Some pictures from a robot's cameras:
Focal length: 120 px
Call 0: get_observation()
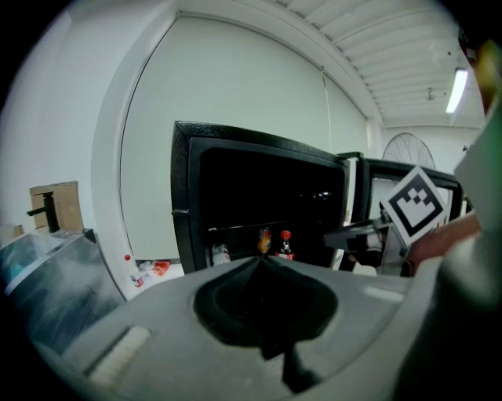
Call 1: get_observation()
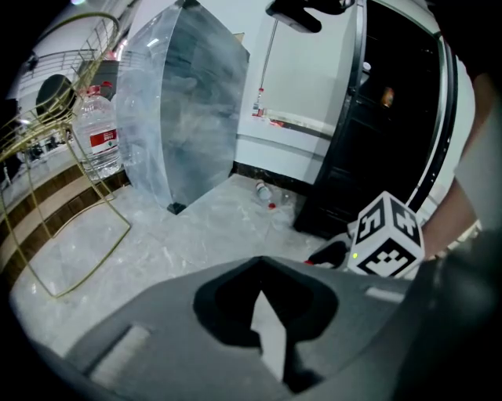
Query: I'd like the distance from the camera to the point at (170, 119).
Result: approximately 11.0 inches
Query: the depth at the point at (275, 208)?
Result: approximately 23.2 inches
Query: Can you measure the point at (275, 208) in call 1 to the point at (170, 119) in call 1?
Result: approximately 22.1 inches
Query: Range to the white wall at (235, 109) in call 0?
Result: approximately 25.0 inches
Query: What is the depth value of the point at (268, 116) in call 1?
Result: approximately 31.6 inches
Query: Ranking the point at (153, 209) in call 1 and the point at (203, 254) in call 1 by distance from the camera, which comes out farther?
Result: the point at (153, 209) in call 1
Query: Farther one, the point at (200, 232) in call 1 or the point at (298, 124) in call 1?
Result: the point at (298, 124) in call 1
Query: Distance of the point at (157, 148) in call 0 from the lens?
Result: approximately 20.0 inches
